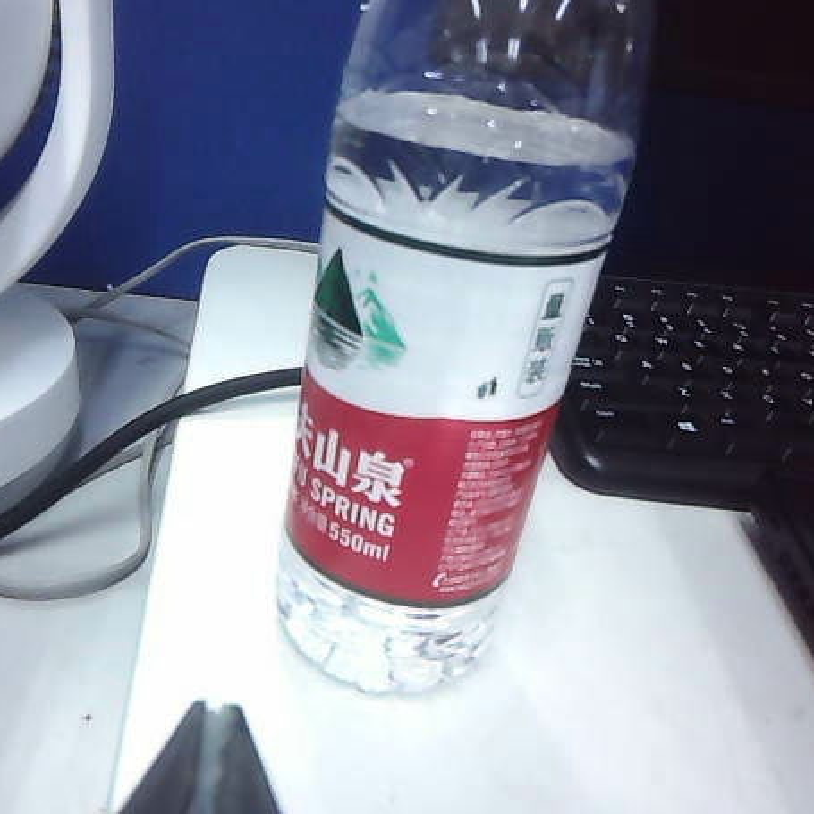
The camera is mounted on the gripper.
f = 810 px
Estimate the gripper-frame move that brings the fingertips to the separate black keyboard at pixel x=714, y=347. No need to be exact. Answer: Move 19 centimeters to the right, 8 centimeters down and 25 centimeters forward.
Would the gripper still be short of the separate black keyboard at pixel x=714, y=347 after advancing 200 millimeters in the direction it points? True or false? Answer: true
